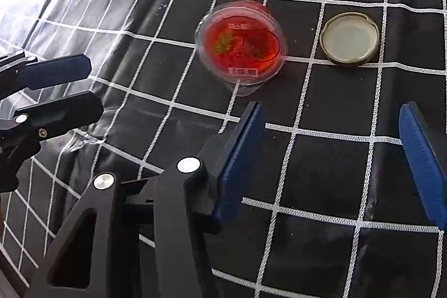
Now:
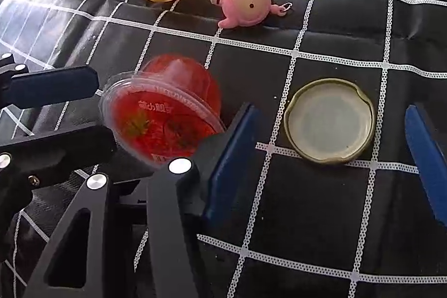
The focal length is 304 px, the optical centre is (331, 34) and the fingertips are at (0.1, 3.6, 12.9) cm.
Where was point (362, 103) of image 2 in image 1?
[370, 26]
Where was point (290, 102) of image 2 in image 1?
[323, 29]
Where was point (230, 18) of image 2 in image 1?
out of view
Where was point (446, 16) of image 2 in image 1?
out of view
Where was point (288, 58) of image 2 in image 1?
[319, 4]
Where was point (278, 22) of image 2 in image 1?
out of view
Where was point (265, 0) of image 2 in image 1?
out of view
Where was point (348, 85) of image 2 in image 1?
[361, 15]
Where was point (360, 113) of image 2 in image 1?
[370, 32]
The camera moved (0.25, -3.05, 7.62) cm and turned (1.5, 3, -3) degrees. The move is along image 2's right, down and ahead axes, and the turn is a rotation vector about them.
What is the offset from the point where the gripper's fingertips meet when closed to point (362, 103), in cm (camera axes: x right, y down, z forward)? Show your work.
In image 1: (370, 26)
Lens distortion: small
Corrected for the turn = (370, 26) rotated by (-1.5, -3, 3) degrees = (354, 36)
Parallax in y = 36 − 103 = -67 px
Pixels from centre = 36 − 34 = 2 px
Depth = (focal length × move down − pixels from centre × move ahead) / parallax = (304 × (-3.05) − 2 × 7.62) / (-67) = (-927.2 − 15.24) / (-67) = -942.44 / (-67) = 14.1 cm
Right of the camera = (x − centre x) × depth / focal length = (362 − 331) × 14.1 / 304 = 1.4 cm
Down from the camera = (y − centre y) × depth / focal length = (103 − 34) × 14.1 / 304 = 3.2 cm
Offset = (right, down, depth) − fingertips = (1.4, 3.2, 14.1) − (0.1, 3.6, 12.9) = (1.3, -0.4, 1.2) cm
Would closing now pinch that exact spot? maybe
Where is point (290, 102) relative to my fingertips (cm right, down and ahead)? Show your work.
In image 1: (323, 29)
Lens distortion: small
Corrected for the turn = (323, 29) rotated by (-1.5, -3, 3) degrees = (307, 36)
Parallax in y = 36 − 102 = -66 px
Pixels from centre = 36 − 34 = 2 px
Depth = (focal length × move down − pixels from centre × move ahead) / parallax = (304 × (-3.05) − 2 × 7.62) / (-66) = (-927.2 − 15.24) / (-66) = -942.44 / (-66) = 14.3 cm
Right of the camera = (x − centre x) × depth / focal length = (290 − 331) × 14.3 / 304 = -1.9 cm
Down from the camera = (y − centre y) × depth / focal length = (102 − 34) × 14.3 / 304 = 3.2 cm
Offset = (right, down, depth) − fingertips = (-1.9, 3.2, 14.3) − (0.1, 3.6, 12.9) = (-2.0, -0.4, 1.4) cm
Would closing now pinch that exact spot? maybe
